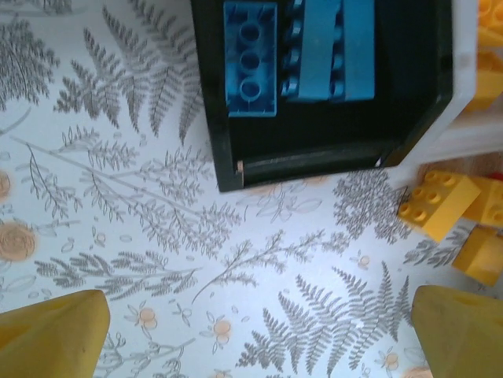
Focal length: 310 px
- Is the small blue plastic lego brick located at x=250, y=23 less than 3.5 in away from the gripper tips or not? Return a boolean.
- false
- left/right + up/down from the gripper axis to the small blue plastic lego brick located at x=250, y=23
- left 0.2 in, then up 3.2 in
